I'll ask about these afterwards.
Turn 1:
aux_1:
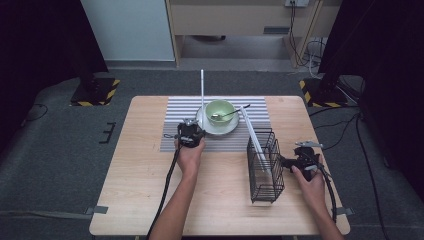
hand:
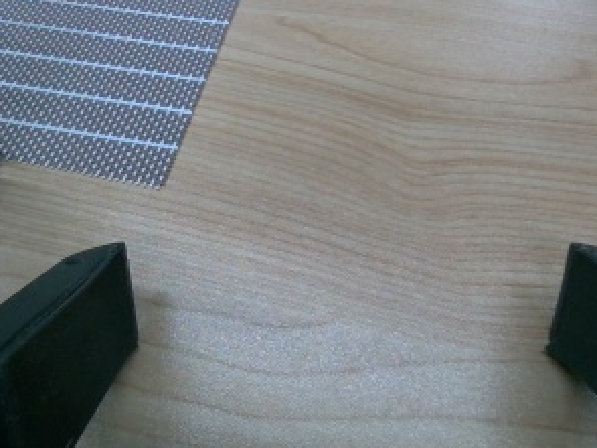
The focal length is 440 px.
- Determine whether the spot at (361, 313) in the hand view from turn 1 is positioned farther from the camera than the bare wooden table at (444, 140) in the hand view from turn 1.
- No.
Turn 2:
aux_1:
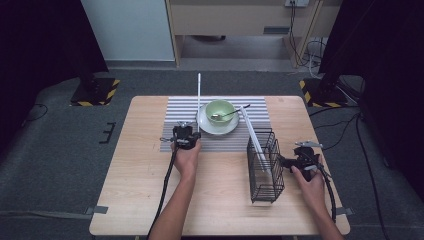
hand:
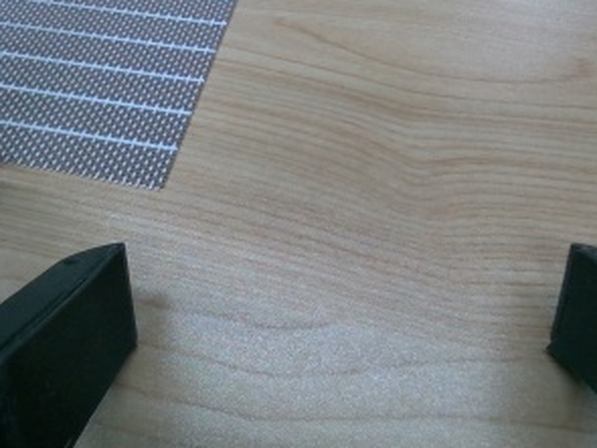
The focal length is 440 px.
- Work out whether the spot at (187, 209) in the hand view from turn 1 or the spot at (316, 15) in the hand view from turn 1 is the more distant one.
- The spot at (316, 15) in the hand view from turn 1 sits farther back.
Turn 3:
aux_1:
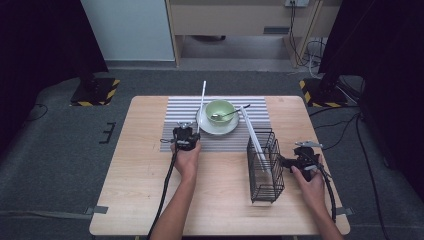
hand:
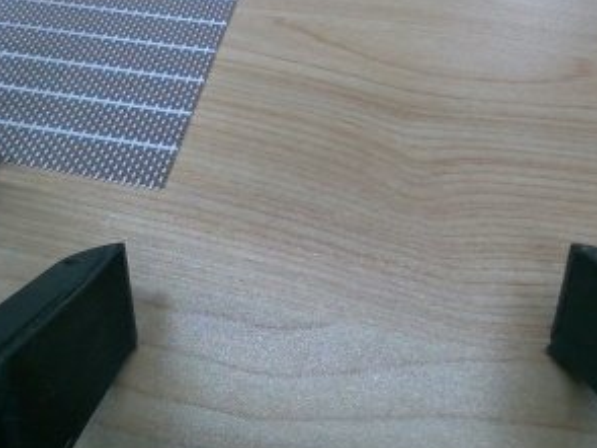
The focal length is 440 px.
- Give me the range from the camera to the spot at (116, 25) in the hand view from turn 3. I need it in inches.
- About 5.7 inches from the camera.
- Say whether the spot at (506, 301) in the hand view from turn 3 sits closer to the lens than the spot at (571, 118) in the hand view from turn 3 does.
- Yes.
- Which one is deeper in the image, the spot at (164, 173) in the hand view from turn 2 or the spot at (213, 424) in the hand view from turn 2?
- the spot at (164, 173) in the hand view from turn 2
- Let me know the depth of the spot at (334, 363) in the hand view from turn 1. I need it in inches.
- I'd estimate 3.7 inches.
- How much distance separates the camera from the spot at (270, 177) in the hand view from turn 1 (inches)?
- 4.6 inches, roughly.
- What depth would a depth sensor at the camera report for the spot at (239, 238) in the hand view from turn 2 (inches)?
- Roughly 4.3 inches from the viewpoint.
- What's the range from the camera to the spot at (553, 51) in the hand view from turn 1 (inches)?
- It's roughly 5.4 inches from the lens.
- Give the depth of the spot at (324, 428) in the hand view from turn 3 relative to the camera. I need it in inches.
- The camera is 3.5 inches from the spot at (324, 428) in the hand view from turn 3.
